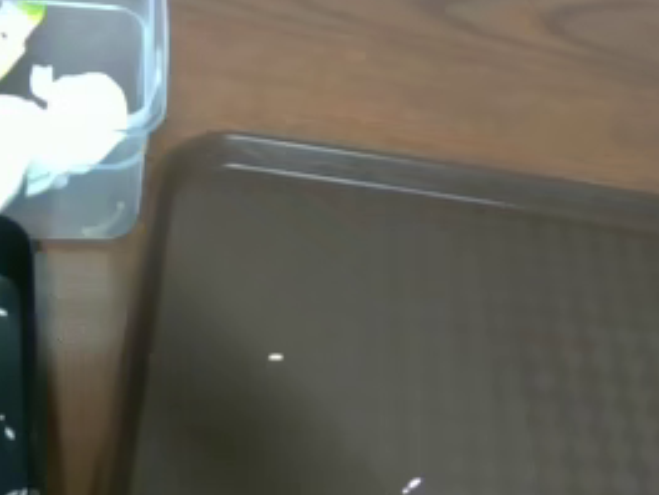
does pixel <1, 453> sit closer to the lens than pixel <538, 434> does
yes

Between pixel <113, 282> and pixel <359, 75>, which is further from where the shot was taken?
pixel <359, 75>

Find the depth of pixel <525, 257>. No need to be exact.
It's roughly 494 mm from the lens.

What's the depth of pixel <249, 426> in this frame? No need to be exact.
Around 388 mm.

What's the distance to pixel <6, 404> from the camera position? No need to be exact.
Around 364 mm.

How distant is pixel <6, 404> from pixel <1, 453>? No need to be exact.
26 mm or so.

